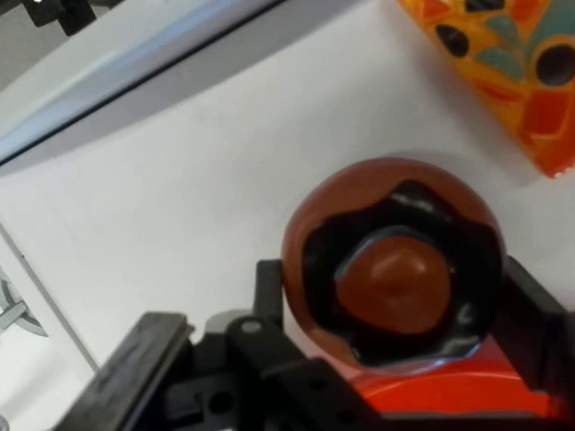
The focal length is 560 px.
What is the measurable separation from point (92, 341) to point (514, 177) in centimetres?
16.6

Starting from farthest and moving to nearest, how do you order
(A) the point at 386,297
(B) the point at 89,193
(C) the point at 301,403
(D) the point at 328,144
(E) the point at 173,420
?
(B) the point at 89,193
(D) the point at 328,144
(A) the point at 386,297
(E) the point at 173,420
(C) the point at 301,403

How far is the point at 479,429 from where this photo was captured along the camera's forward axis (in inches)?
3.61

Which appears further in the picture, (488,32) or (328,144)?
(328,144)

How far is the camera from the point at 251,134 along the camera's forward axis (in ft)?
0.588

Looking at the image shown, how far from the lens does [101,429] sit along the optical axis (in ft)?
0.292

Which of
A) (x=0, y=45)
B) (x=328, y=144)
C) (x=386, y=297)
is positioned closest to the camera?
(x=386, y=297)

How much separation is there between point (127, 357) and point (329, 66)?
0.340 feet

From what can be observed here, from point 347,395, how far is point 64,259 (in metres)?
0.150

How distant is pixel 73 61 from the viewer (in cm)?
12.7

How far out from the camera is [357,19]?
6.38 inches

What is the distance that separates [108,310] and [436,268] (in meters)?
0.130

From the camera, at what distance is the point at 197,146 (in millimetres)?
184

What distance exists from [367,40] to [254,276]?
8.7 centimetres

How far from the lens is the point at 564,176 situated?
0.549 ft

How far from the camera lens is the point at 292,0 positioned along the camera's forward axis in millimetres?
163

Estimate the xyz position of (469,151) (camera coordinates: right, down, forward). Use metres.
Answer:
(0.055, -0.019, 0.170)

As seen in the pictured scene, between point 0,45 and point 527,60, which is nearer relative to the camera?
point 527,60

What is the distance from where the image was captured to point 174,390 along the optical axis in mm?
105

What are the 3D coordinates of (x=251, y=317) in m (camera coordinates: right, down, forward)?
(-0.008, 0.023, 0.123)

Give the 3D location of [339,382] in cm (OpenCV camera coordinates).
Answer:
(0.9, 2.9, 9.5)

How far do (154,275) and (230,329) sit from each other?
0.090 meters
